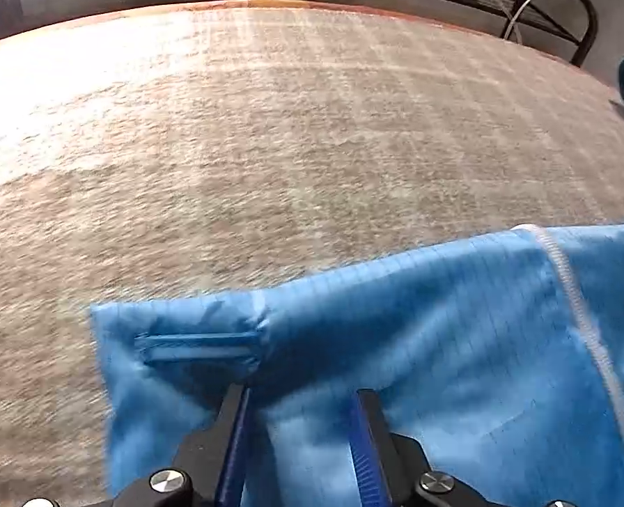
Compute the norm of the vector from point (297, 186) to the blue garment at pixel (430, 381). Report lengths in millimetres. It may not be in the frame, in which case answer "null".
109 mm

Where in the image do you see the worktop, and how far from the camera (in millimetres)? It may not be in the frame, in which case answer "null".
(150, 166), 202 mm

